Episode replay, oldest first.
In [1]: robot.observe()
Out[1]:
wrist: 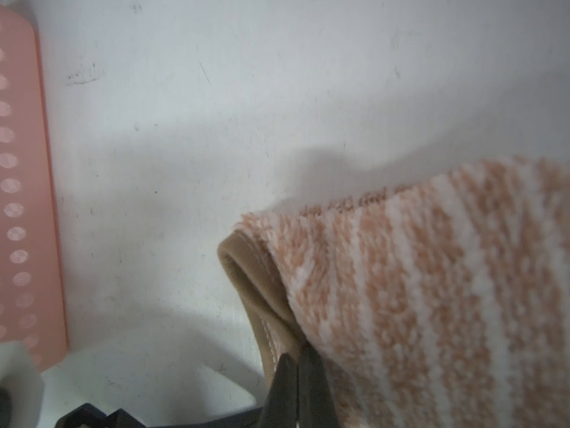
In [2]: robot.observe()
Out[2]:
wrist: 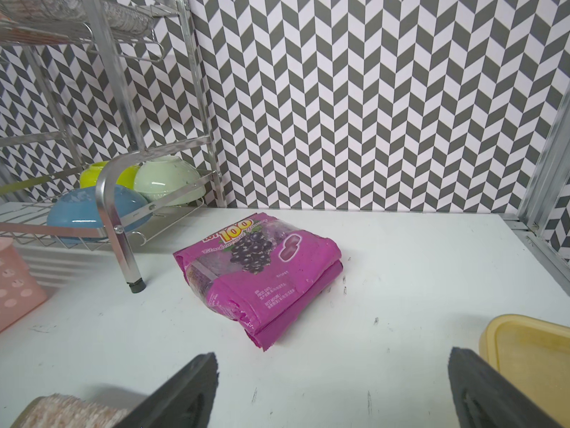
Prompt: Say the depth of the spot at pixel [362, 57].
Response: 37 centimetres.

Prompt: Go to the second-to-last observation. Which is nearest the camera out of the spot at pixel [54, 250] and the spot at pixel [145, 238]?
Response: The spot at pixel [145, 238].

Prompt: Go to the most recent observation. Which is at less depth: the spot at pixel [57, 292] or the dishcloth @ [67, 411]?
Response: The dishcloth @ [67, 411].

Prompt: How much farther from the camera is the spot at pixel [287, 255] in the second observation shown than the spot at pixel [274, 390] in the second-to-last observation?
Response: 20 centimetres.

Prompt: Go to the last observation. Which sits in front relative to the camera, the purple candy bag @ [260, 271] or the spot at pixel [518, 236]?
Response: The purple candy bag @ [260, 271].

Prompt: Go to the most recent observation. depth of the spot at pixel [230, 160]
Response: 50 centimetres.

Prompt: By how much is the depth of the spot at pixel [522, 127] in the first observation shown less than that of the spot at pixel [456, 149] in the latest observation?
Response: 30 centimetres.

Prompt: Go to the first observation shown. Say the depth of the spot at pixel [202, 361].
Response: 14 centimetres.

